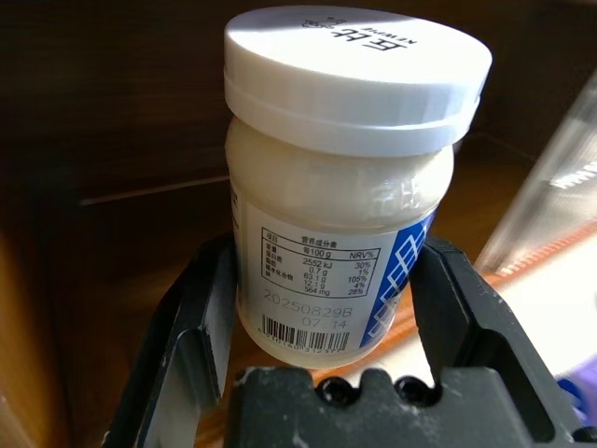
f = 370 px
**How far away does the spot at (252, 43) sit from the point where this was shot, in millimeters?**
64 mm

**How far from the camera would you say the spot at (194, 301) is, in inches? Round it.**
3 in

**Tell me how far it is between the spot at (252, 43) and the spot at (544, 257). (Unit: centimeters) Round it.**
25 cm

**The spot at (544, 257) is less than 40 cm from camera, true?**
yes

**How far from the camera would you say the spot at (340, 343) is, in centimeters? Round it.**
10 cm

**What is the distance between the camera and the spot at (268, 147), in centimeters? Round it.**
7 cm

